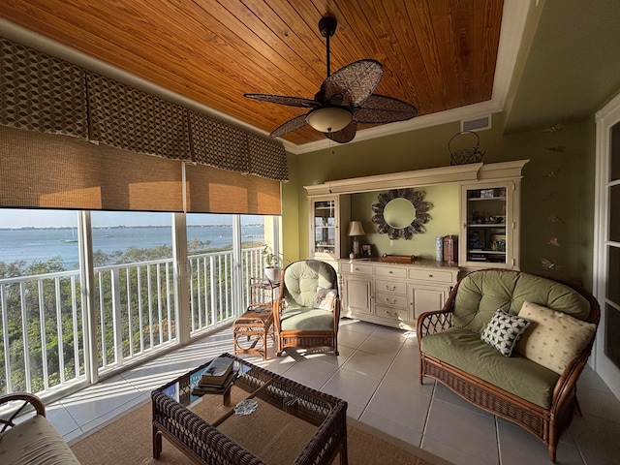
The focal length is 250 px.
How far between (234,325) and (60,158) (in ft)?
6.83

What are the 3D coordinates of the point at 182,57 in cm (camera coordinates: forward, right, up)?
(202, -102, 140)

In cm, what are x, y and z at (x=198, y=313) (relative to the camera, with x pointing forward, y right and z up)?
(336, -149, -108)

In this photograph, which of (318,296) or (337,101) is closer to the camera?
(337,101)

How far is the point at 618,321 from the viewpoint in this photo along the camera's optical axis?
6.82ft

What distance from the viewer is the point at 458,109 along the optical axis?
298 centimetres

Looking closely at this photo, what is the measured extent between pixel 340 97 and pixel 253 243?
2.92m

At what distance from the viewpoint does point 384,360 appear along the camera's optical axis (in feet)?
8.45

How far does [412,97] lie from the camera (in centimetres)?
273

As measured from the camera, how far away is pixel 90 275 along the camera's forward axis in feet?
7.26

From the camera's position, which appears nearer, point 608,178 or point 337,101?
point 337,101

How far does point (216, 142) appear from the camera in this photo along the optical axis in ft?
9.59

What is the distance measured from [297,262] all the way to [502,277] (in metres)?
2.13

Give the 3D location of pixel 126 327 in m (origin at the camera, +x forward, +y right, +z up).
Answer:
(2.69, -1.96, -1.02)

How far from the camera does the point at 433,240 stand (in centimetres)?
337

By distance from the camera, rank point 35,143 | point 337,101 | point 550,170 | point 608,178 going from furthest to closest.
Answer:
point 550,170 > point 608,178 > point 35,143 > point 337,101

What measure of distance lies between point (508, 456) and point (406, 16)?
2821 mm

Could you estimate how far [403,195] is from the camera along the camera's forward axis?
3.53 metres

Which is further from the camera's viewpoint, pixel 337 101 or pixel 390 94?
pixel 390 94

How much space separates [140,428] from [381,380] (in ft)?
6.19

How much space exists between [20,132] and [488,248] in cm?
423

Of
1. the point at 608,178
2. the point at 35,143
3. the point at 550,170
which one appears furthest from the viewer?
the point at 550,170

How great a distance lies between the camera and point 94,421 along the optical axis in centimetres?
182
